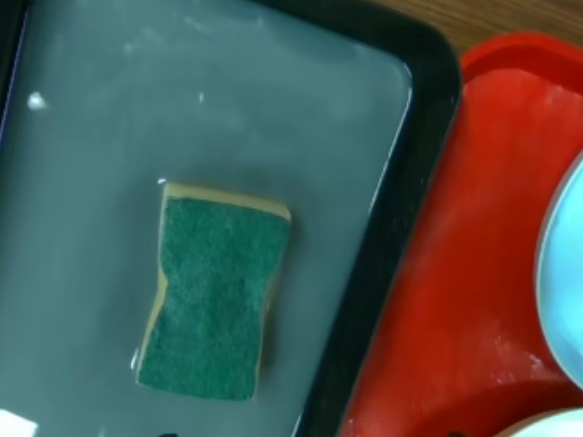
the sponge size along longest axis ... 9.3 cm
